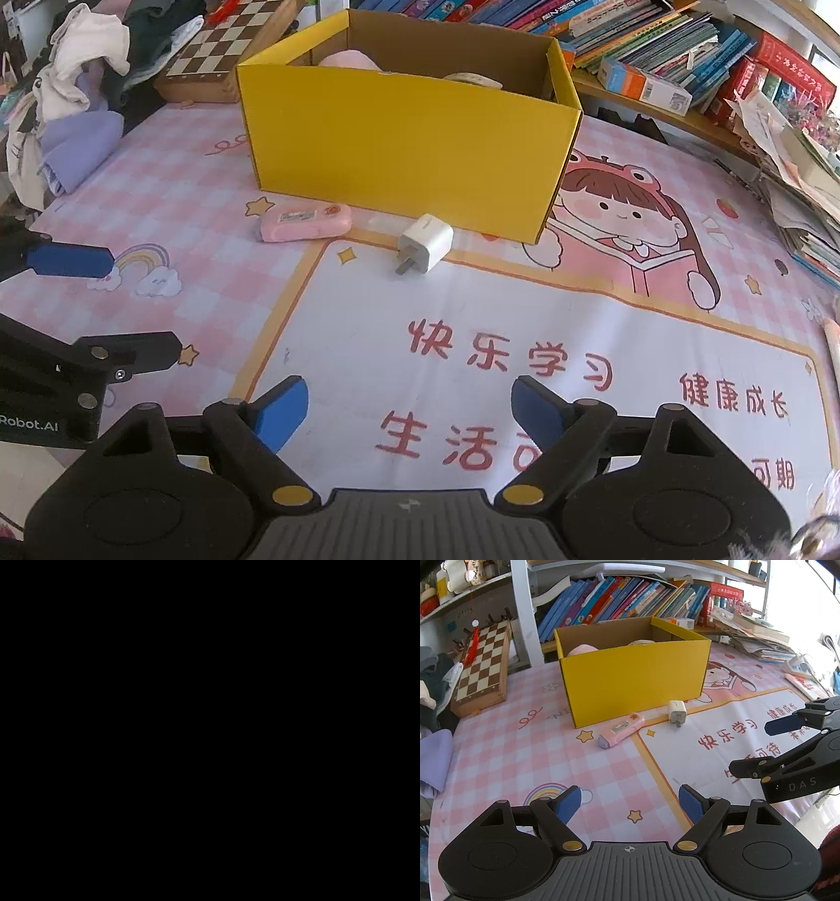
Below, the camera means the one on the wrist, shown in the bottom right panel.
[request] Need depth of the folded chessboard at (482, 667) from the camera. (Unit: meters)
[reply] Around 0.340 meters.
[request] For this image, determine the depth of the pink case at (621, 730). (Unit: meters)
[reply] That's 0.270 meters.
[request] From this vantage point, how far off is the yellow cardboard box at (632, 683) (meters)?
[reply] That's 0.278 meters.
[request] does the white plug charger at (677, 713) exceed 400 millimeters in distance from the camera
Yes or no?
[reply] no
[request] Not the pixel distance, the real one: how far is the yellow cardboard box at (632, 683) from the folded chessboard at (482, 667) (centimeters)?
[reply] Estimated: 36.8 centimeters.
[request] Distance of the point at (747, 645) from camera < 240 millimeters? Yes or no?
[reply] no
